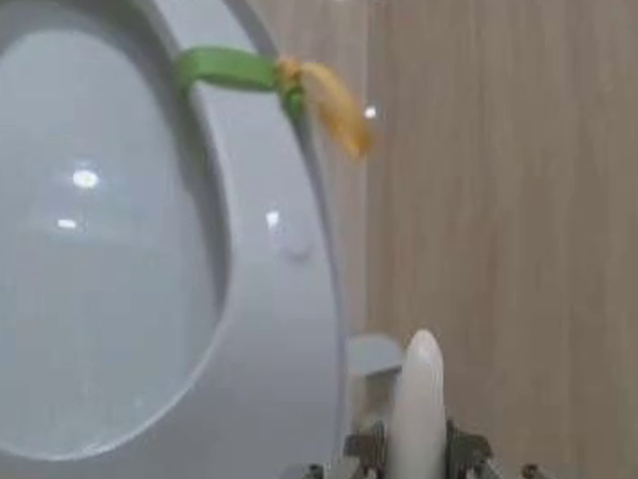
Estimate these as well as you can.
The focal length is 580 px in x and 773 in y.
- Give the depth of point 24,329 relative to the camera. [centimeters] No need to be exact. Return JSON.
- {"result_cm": 41}
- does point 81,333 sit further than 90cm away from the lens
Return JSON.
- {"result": false}
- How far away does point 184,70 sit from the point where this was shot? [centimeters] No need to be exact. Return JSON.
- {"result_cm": 49}
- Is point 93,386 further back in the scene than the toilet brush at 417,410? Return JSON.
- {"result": true}
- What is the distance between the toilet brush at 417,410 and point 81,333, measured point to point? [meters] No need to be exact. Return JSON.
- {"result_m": 0.30}
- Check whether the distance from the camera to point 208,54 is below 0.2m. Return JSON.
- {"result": false}
